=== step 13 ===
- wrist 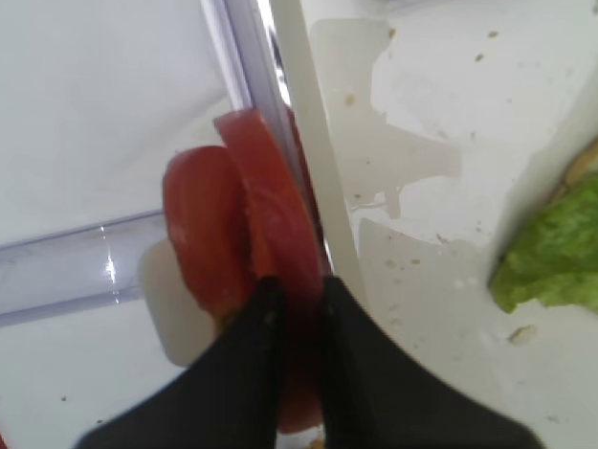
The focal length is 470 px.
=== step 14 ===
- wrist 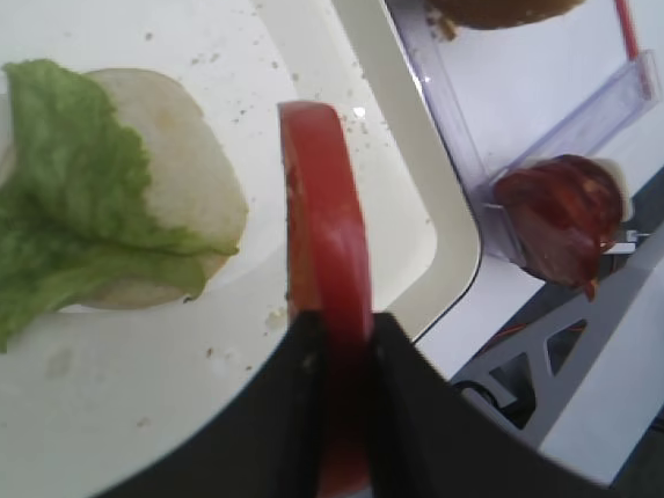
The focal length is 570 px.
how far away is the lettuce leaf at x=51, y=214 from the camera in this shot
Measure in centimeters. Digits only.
18.6
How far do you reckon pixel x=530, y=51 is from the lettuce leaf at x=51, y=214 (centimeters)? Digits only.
26.0
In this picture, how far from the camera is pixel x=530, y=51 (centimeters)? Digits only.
31.5
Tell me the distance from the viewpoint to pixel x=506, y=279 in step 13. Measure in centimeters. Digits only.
17.2
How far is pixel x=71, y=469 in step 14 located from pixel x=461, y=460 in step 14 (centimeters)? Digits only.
21.4
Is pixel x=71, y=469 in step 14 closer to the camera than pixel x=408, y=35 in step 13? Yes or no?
No.
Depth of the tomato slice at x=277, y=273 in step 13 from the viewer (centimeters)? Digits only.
10.9
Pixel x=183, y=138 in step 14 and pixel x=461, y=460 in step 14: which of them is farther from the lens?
pixel x=183, y=138 in step 14
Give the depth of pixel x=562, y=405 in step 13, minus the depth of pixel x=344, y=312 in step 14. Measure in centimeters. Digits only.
9.1
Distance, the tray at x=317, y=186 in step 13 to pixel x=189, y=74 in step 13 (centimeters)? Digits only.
6.1
